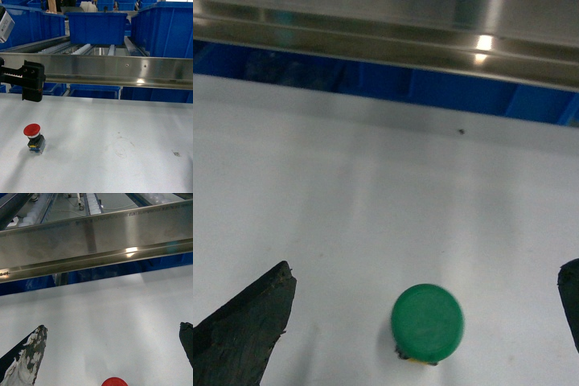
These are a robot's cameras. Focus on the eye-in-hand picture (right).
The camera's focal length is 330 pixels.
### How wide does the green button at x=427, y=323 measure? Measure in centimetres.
approx. 3.5 cm

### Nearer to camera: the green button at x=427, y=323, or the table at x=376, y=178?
the green button

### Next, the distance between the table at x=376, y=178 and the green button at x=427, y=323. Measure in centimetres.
approx. 15.2 cm

